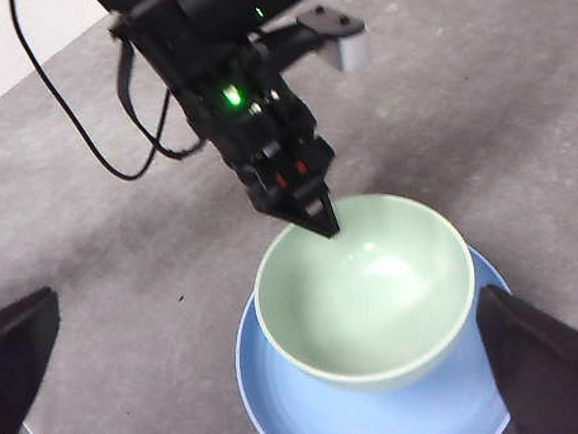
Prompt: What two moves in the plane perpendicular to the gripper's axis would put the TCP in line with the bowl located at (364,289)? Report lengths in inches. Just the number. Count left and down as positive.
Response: [-2.6, 6.0]

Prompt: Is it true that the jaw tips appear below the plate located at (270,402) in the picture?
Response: no

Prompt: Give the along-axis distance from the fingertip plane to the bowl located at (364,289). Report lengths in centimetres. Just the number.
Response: 23.6

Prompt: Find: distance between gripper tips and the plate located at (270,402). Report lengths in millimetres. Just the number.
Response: 310

